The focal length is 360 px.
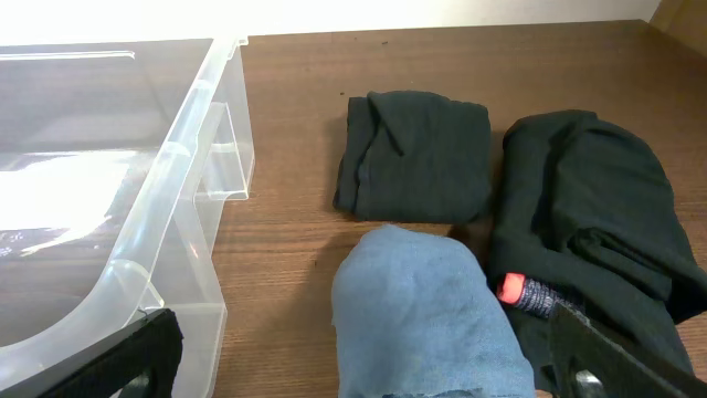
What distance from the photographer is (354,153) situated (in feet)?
0.97

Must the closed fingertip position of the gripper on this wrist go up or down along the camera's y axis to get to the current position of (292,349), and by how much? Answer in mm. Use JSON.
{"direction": "down", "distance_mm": 61}

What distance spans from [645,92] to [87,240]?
2.006 ft

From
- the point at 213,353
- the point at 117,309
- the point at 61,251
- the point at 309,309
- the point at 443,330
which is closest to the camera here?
the point at 117,309

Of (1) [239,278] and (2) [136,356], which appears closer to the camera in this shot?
(2) [136,356]

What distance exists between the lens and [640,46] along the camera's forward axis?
0.52m

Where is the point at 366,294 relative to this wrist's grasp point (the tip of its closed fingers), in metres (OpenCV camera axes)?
(0.008, 0.014, 0.088)

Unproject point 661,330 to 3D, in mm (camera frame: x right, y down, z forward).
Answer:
(169, 72, 193)

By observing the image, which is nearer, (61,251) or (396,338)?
(396,338)

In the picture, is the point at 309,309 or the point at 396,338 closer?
the point at 396,338

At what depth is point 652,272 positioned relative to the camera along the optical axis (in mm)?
210

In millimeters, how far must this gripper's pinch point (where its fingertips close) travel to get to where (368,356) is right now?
73

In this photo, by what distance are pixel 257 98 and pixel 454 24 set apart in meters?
0.35

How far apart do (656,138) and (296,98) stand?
0.39 m

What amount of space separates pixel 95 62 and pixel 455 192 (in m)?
0.30

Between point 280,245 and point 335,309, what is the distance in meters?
0.10

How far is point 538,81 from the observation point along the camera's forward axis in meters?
0.45

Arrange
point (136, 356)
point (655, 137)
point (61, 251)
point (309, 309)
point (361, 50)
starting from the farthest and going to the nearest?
point (361, 50) → point (655, 137) → point (61, 251) → point (309, 309) → point (136, 356)

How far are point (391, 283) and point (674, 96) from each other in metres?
0.47

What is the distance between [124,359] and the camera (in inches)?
2.92

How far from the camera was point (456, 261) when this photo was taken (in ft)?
0.65

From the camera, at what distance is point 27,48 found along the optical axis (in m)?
0.28

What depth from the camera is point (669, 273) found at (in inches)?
8.11

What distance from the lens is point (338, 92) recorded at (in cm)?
44.0

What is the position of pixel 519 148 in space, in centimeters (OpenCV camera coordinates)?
(13.7, -4.0, 28.9)

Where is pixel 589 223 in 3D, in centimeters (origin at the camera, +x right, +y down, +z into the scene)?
(14.8, 1.6, 22.0)

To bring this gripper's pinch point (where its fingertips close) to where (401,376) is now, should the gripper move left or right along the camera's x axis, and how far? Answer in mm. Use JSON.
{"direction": "right", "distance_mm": 21}
